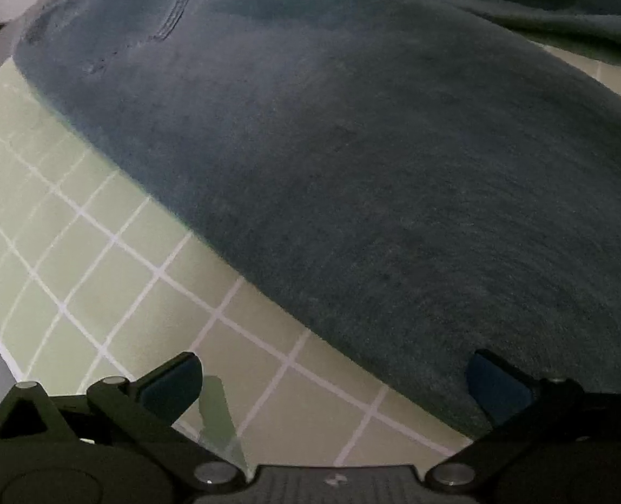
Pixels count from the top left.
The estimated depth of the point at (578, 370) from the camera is 13.7 cm.
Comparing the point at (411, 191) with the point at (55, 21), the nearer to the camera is the point at (411, 191).
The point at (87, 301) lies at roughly 19.5 cm from the camera.
